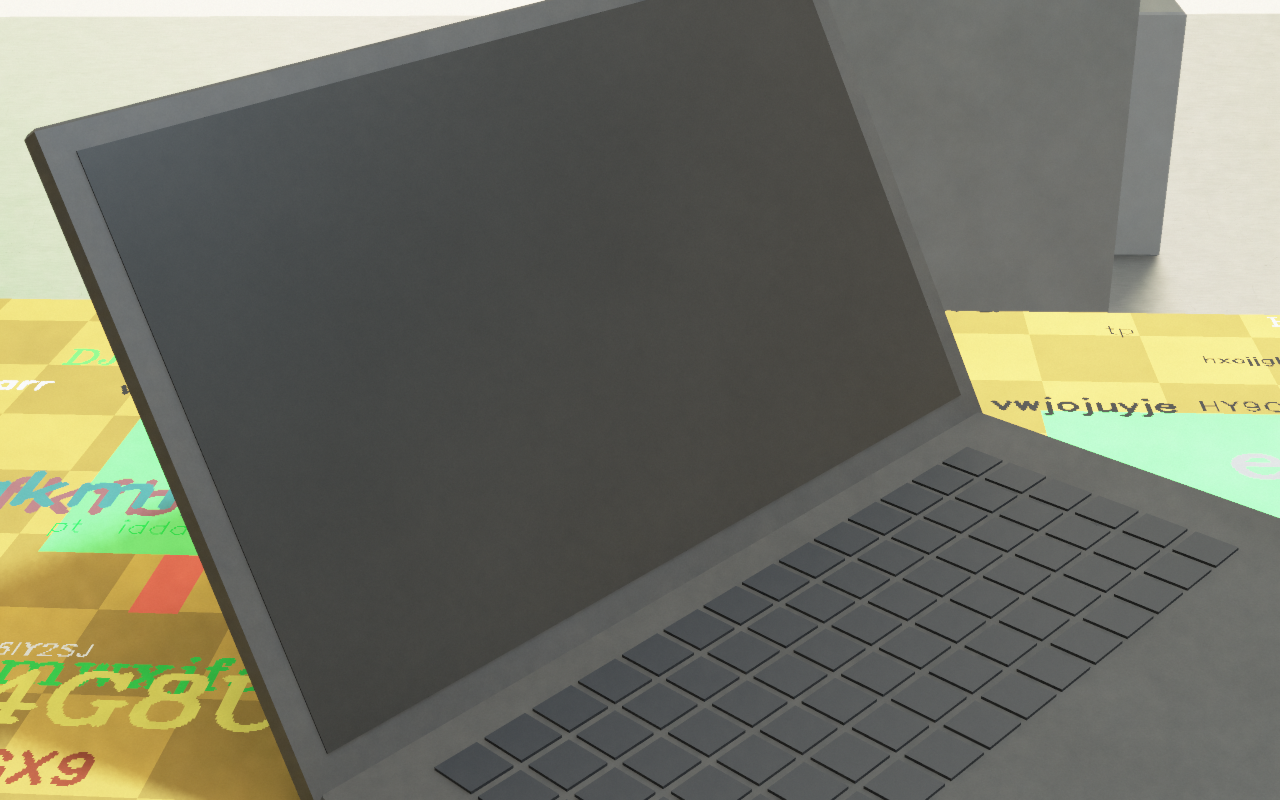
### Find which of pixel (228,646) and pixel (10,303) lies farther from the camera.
pixel (10,303)

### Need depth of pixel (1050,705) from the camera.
0.516 meters

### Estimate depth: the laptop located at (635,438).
0.579 meters

